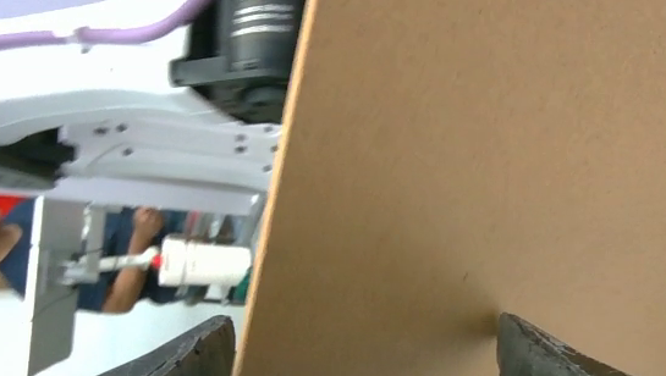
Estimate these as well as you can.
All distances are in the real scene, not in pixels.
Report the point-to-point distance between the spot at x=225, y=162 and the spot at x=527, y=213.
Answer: 34.2 centimeters
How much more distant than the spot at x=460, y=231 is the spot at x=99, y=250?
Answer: 110.7 centimeters
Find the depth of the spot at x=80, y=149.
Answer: 40.7 centimeters
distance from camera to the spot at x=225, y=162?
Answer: 45.3 centimeters
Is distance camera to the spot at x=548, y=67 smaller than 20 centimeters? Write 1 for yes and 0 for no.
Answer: 1
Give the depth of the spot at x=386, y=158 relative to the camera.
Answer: 12.0 centimeters
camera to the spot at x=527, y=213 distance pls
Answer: 14.4 centimeters
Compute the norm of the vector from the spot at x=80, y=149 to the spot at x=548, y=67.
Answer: 36.5 centimeters
